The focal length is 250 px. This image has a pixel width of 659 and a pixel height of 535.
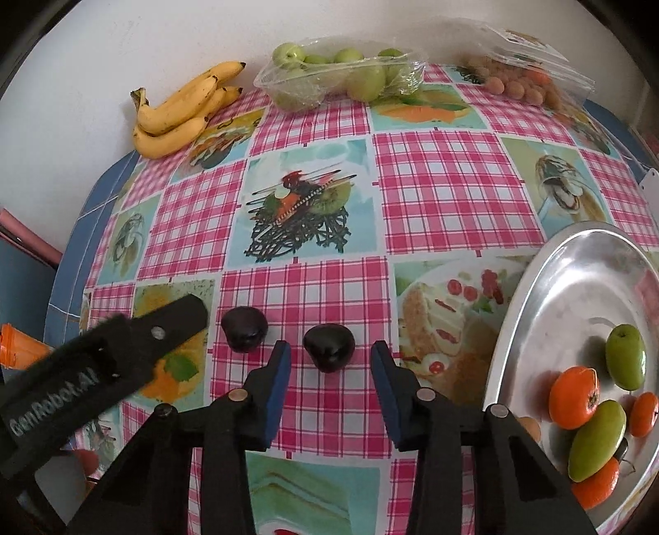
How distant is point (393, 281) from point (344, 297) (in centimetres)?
3.1

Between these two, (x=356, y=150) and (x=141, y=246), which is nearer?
(x=356, y=150)

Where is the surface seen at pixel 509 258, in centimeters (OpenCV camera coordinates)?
(11.9, -1.6, 13.4)

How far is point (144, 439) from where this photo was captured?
50mm

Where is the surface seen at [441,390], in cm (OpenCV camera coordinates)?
(6.2, 5.9, 12.0)

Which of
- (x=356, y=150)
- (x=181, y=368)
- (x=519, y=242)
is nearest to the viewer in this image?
(x=519, y=242)

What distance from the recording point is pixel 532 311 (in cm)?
11.1

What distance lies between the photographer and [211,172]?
0.23 metres

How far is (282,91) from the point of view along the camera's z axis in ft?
0.64

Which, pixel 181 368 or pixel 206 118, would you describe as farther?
pixel 206 118

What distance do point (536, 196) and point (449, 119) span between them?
109mm

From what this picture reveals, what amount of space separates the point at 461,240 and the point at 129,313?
11.80 inches

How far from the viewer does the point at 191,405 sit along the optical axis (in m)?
0.15

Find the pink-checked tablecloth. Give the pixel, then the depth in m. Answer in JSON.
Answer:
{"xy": [445, 185], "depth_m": 0.163}

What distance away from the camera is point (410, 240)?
0.15 meters

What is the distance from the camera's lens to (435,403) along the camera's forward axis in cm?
7.1

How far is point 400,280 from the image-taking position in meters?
0.15

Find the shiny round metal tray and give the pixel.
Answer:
[548,288]

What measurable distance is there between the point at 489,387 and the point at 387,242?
10.6 cm
